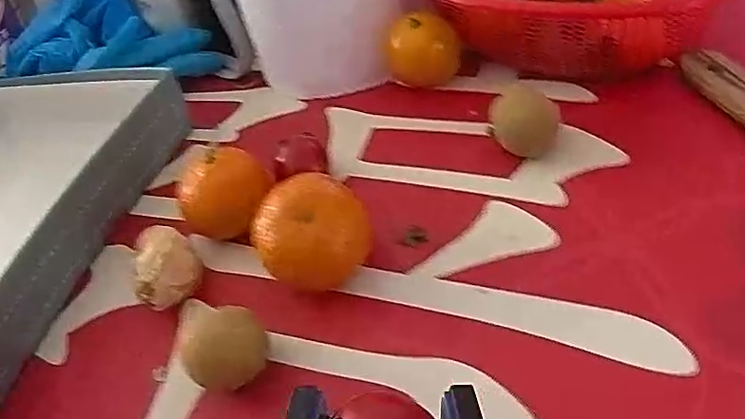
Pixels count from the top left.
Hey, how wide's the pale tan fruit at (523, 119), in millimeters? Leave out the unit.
28
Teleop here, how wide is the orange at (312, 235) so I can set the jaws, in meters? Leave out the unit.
0.037
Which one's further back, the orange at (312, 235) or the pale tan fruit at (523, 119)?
pale tan fruit
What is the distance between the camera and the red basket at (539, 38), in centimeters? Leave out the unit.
22.2
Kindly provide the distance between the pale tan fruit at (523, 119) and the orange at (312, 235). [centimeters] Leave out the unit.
9.1
